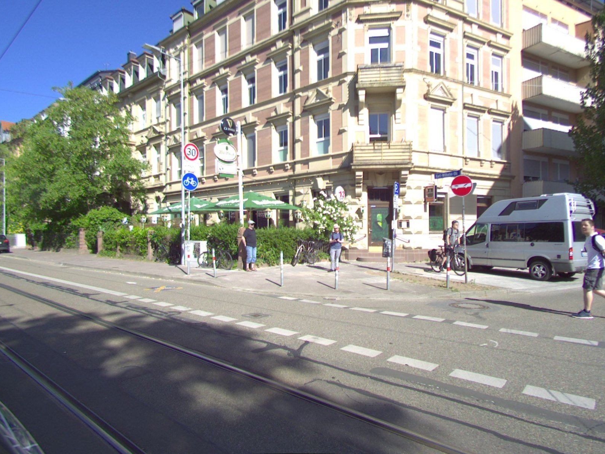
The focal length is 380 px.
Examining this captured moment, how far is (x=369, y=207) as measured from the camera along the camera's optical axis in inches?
712

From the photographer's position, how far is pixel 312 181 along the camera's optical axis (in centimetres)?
1919

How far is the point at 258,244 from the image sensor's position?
1431 cm

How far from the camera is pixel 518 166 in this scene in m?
21.4

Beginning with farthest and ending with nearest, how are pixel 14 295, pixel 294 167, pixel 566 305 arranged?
pixel 294 167 → pixel 14 295 → pixel 566 305

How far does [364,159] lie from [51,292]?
491 inches

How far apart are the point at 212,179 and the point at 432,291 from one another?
60.6 feet

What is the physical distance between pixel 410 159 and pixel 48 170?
22250mm

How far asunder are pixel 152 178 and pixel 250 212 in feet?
48.7

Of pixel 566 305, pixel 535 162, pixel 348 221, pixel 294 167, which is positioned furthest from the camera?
pixel 535 162

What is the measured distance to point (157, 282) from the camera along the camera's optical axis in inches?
489

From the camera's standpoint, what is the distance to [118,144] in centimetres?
2652

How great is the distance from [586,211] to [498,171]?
866 cm

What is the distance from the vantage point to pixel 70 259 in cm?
2281

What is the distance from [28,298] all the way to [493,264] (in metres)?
14.4

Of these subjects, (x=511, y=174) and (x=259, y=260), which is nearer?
(x=259, y=260)

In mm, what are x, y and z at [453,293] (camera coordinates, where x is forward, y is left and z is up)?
(9638, -3847, -1633)

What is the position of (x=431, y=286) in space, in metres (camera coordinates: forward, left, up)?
(10.64, -3.62, -1.61)

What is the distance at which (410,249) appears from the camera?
17.5 metres

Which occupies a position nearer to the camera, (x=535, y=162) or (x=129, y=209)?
(x=535, y=162)

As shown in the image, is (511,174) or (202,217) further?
(202,217)

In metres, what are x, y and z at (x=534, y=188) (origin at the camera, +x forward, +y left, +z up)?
(21.09, -12.88, 2.07)

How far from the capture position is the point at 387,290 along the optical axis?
32.9 ft
